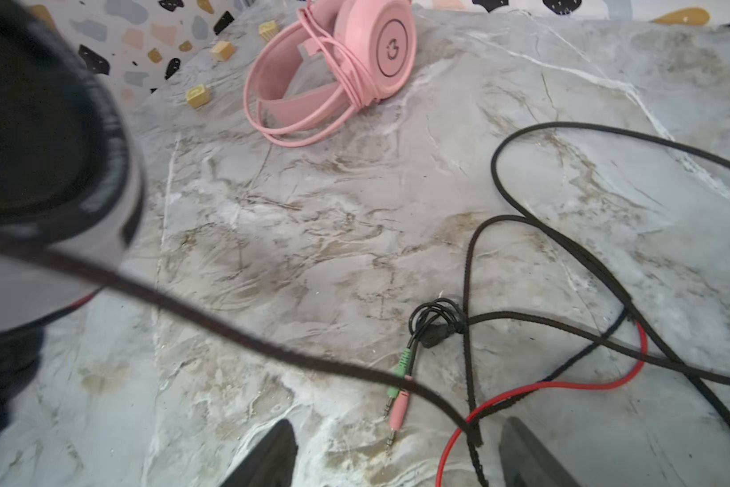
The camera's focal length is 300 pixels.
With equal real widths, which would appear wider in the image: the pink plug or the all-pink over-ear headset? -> The pink plug
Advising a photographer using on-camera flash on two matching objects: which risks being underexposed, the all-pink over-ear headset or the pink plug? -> The all-pink over-ear headset
